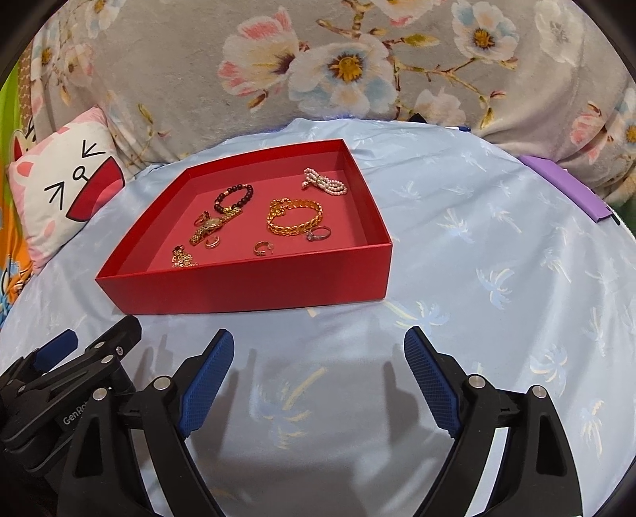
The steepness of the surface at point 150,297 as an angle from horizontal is 90°.
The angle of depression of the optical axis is 42°.
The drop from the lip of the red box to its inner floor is 48 mm.
